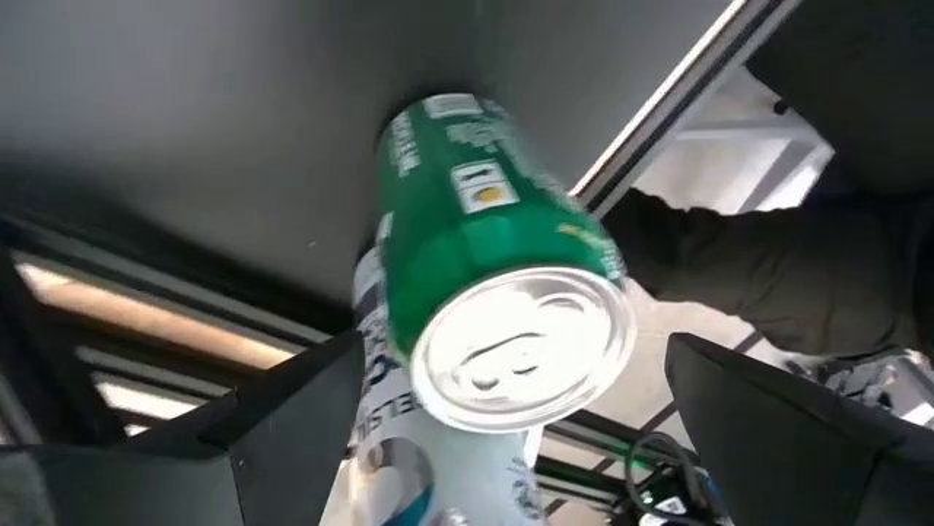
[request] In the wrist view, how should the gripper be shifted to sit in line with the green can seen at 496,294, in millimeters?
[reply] left: 5 mm / up: 14 mm
